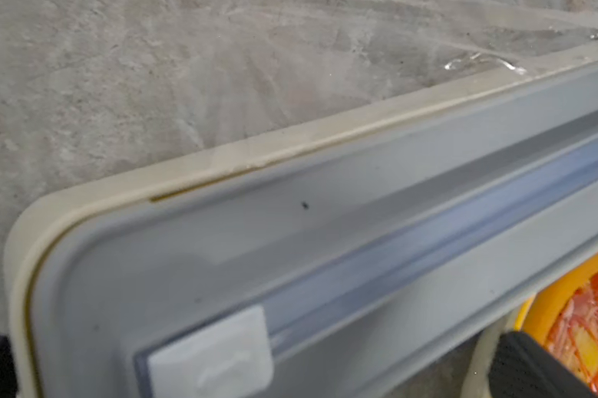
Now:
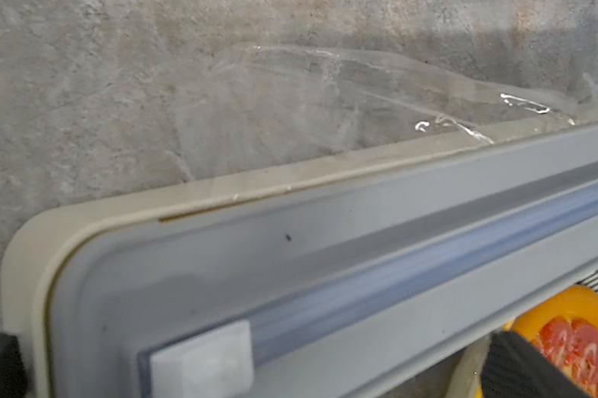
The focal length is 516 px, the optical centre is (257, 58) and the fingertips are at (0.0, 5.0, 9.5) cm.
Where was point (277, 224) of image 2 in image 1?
[292, 191]
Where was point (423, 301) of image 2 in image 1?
[460, 265]
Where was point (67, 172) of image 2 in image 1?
[68, 139]
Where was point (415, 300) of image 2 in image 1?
[452, 264]
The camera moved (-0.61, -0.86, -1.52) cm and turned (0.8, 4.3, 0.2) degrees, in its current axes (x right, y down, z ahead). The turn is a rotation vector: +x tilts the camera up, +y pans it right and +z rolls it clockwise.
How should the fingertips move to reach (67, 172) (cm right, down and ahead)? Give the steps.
Match in image 1: (68, 139)
Lens distortion: small
Corrected for the turn = (68, 139) rotated by (-0.8, -4.3, -0.2) degrees = (23, 150)
Parallax in x = 23 − 67 = -44 px
Pixels from centre = 23 − 257 = -234 px
Depth = (focal length × move right − pixels from centre × move ahead) ÷ parallax = (516 × (-0.61) − (-234) × (-1.52)) ÷ (-44) = (-314.76 − 355.68) ÷ (-44) = -670.44 ÷ (-44) = 15.2 cm
Right of the camera ≈ -5.6 cm
Down from the camera ≈ 3.1 cm
From the fingertips = (right, down, depth) − fingertips = (-5.6, 3.1, 15.2) − (0.0, 5.0, 9.5) = (-5.6, -1.9, 5.7) cm
Between the fingers? no
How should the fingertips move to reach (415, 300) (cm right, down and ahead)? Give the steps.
Match in image 1: (452, 264)
Lens distortion: small, but non-square pixels can throw off triangulation
Estimated depth ≈ 12.3 cm
Right of the camera ≈ 3.8 cm
Down from the camera ≈ 5.4 cm
From the fingertips = (right, down, depth) − fingertips = (3.8, 5.4, 12.3) − (0.0, 5.0, 9.5) = (3.8, 0.4, 2.8) cm
Between the fingers? no
